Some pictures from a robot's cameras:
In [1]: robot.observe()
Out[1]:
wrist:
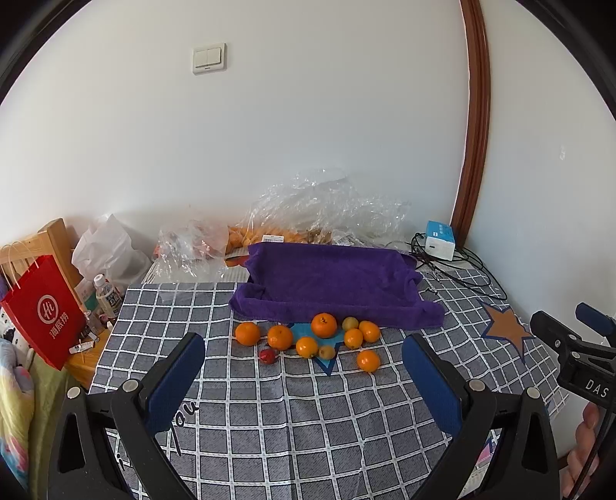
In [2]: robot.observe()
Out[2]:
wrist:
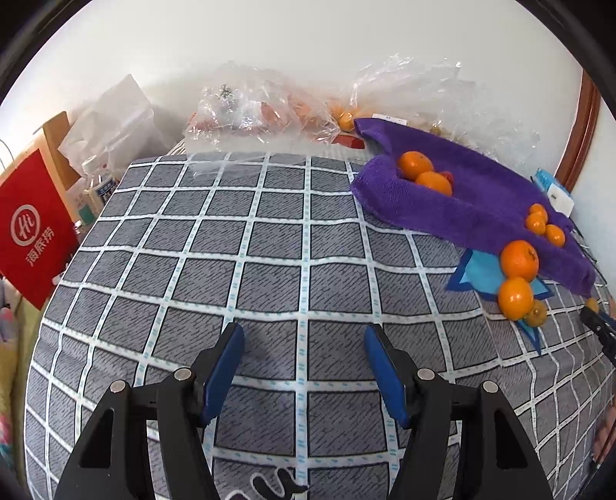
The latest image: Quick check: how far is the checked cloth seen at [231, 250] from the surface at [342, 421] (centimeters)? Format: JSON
{"estimate_cm": 12.2}
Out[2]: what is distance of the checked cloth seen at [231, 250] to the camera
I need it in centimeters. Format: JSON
{"estimate_cm": 15.3}
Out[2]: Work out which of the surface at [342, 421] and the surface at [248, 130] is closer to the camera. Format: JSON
{"estimate": "surface at [342, 421]"}
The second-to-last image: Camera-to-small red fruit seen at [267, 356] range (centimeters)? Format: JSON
{"estimate_cm": 32.3}
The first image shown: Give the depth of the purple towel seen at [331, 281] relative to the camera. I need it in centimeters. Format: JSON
{"estimate_cm": 48.9}
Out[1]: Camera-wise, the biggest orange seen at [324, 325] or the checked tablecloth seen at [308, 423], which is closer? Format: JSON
{"estimate": "checked tablecloth"}
